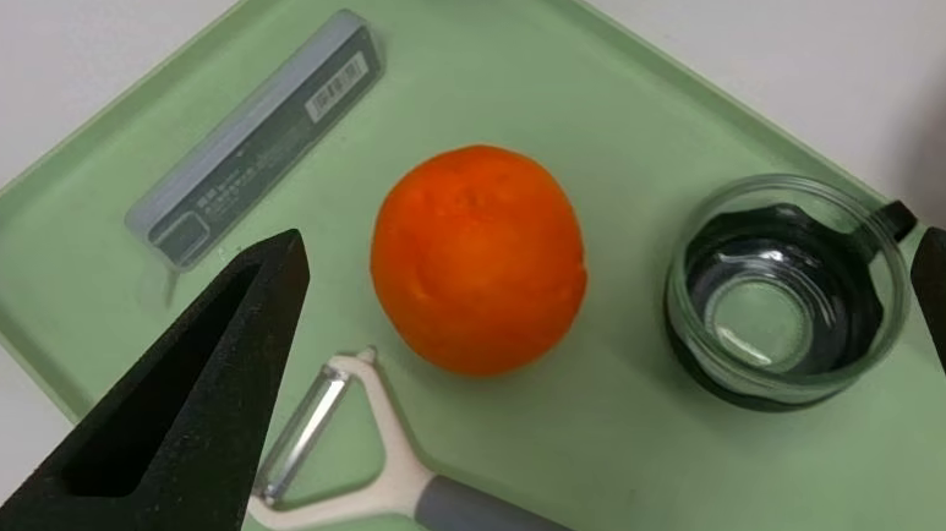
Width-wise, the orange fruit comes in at 6.9 centimeters.
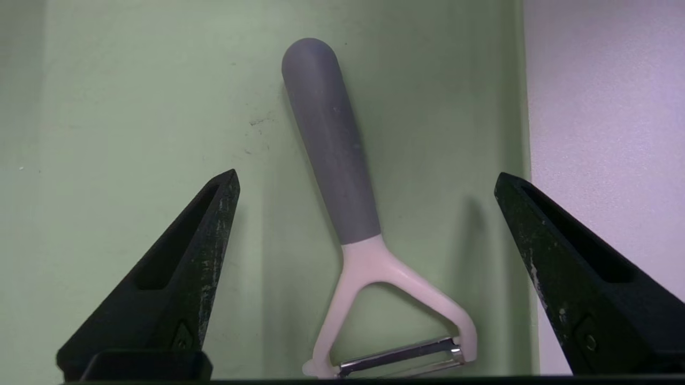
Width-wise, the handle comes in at 2.1 centimeters.
